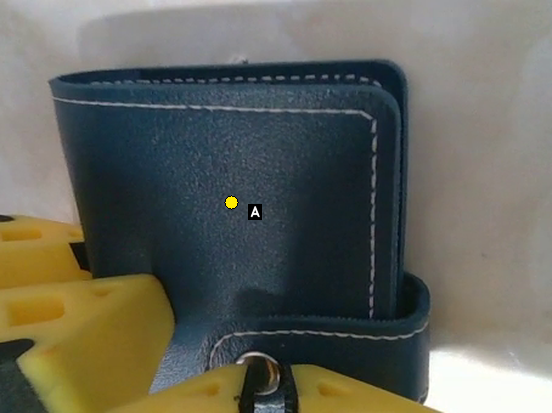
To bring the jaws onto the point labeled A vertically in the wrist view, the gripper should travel three centimetres up.
